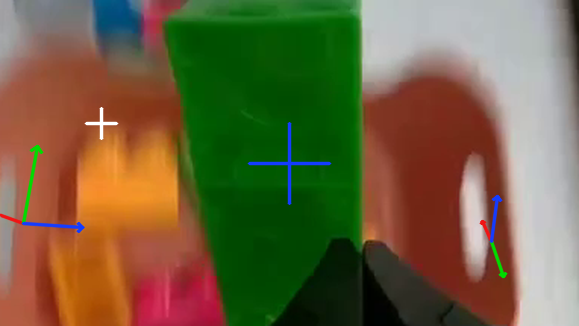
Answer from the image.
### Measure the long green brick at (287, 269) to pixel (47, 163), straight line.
235 millimeters

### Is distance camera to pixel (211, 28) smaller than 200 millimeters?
Yes

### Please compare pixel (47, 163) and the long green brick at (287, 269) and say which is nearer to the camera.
The long green brick at (287, 269)

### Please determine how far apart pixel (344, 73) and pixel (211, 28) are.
26 millimeters

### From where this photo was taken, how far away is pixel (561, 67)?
442 millimeters

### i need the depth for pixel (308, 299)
75 millimeters

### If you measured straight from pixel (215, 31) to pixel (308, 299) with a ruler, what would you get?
51 millimeters

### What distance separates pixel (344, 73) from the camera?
92 millimeters

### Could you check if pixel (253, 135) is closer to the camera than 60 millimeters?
No

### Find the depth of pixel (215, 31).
92 millimeters

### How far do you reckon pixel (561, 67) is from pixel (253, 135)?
434 millimeters

